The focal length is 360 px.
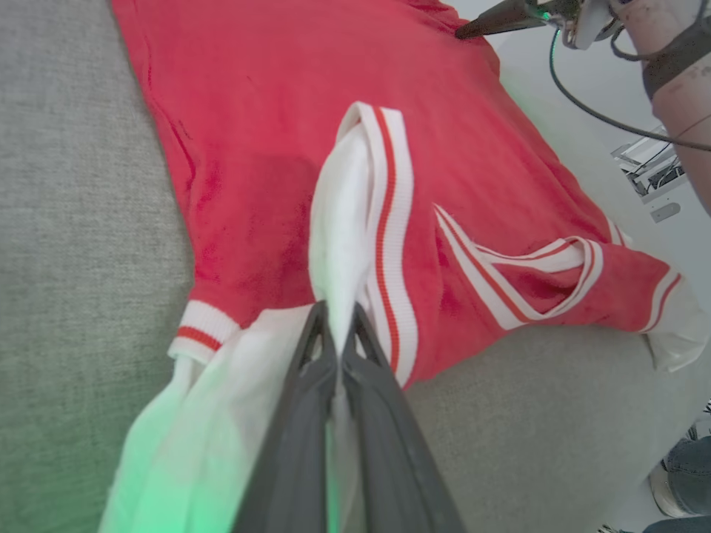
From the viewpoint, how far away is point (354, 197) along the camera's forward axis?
0.110 m

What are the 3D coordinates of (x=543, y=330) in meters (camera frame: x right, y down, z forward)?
(0.110, 0.038, 0.219)

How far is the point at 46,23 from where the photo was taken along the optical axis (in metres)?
0.132

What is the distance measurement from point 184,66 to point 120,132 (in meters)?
0.049

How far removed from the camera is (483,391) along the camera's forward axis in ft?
0.588

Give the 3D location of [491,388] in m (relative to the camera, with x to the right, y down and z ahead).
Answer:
(0.066, 0.060, 0.183)

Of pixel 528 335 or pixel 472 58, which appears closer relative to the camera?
pixel 528 335

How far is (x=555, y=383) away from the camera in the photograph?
0.212m

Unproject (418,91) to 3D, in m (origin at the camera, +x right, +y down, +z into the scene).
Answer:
(0.042, -0.119, 0.247)

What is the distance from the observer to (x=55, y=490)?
89mm

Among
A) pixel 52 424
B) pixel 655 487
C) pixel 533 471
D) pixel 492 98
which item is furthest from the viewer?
pixel 655 487

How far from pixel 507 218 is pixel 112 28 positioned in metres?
0.233

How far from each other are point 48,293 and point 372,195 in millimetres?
100

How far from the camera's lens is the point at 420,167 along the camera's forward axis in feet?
0.695

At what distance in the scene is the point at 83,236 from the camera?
0.360ft

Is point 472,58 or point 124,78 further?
point 472,58

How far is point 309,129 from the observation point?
179 mm

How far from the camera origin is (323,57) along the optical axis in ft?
0.681

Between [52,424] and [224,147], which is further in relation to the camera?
[224,147]

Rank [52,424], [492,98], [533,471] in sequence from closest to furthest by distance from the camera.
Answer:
1. [52,424]
2. [533,471]
3. [492,98]

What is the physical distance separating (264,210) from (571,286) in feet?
0.601

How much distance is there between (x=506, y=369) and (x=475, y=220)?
0.085 meters
